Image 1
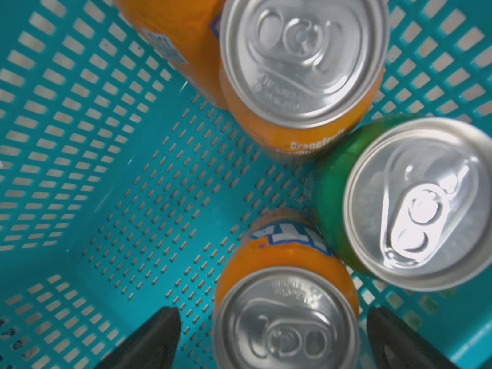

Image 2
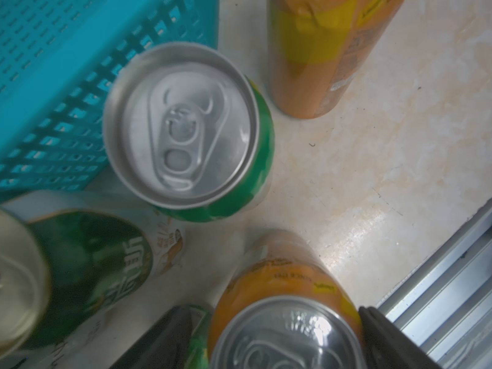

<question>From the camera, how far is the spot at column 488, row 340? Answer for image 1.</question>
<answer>The depth of the spot at column 488, row 340 is 6.9 centimetres.</answer>
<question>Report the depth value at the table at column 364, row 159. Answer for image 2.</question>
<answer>The distance between the camera and the table at column 364, row 159 comes out to 17.2 centimetres.</answer>
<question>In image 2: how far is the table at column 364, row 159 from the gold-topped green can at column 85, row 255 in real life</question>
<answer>As the crow flies, the gold-topped green can at column 85, row 255 to the table at column 364, row 159 is 19.4 centimetres.</answer>
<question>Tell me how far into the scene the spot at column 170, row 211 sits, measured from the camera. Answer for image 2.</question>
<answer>The distance between the lens and the spot at column 170, row 211 is 7.8 centimetres.</answer>
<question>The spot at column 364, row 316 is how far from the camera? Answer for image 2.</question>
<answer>The camera depth at the spot at column 364, row 316 is 7.6 centimetres.</answer>
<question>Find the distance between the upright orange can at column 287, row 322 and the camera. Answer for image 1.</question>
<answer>Relative to the camera, the upright orange can at column 287, row 322 sits at a depth of 7.0 centimetres.</answer>
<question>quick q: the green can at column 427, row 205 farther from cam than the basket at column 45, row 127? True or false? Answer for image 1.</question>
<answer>False</answer>
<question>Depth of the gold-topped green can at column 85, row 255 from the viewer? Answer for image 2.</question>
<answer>The z-distance from the camera to the gold-topped green can at column 85, row 255 is 8.9 centimetres.</answer>
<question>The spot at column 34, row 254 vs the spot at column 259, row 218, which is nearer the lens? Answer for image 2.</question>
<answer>For the spot at column 34, row 254 versus the spot at column 259, row 218, closer to the camera is the spot at column 34, row 254.</answer>
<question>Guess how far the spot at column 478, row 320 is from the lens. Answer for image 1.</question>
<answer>The camera sees the spot at column 478, row 320 at a depth of 7.3 centimetres.</answer>
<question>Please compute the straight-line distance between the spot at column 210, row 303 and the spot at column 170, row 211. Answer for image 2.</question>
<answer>Between the spot at column 210, row 303 and the spot at column 170, row 211, the distance is 13.6 centimetres.</answer>
